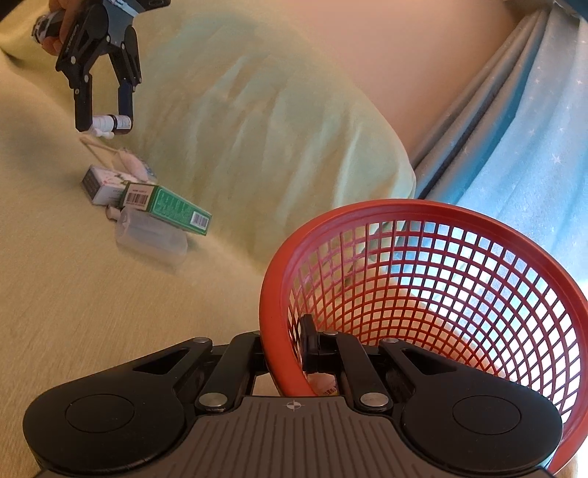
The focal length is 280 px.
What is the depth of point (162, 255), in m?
0.31
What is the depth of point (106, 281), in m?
0.20
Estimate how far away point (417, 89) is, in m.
0.83
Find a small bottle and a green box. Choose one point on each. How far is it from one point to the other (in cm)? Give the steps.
Small bottle: at (146, 234), depth ≈ 29.1 cm
Green box: at (156, 199), depth ≈ 29.7 cm
Difference in the image plane ≈ 4.2 cm
Depth difference = 29.7 - 29.1 = 0.6 cm
Straight-line distance = sqrt(difference in the image plane^2 + depth difference^2) = sqrt(4.2^2 + 0.6^2) = 4.2 cm
